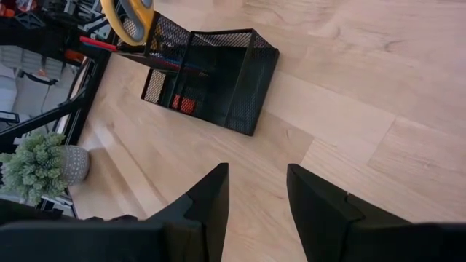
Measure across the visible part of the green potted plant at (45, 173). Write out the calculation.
True size ~ 13.1 cm
Edges: (25, 139), (58, 194)
Size in pixels = sqrt((58 - 25)**2 + (194 - 139)**2) = 64 px
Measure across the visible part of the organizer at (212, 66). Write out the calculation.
True size ~ 15.1 cm
Edges: (144, 47), (268, 88)
Size in pixels = sqrt((268 - 144)**2 + (88 - 47)**2) = 131 px
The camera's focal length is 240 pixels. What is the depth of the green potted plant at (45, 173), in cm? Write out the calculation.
Depth = focal length * true size / size in pixels = 240 * 13.1 / 64 = 49.1 cm
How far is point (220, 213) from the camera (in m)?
0.079
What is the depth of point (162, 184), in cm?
36.9
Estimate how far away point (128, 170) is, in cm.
43.8
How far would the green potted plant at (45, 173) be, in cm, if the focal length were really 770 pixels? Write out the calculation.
Depth = focal length * true size / size in pixels = 770 * 13.1 / 64 = 157.6 cm
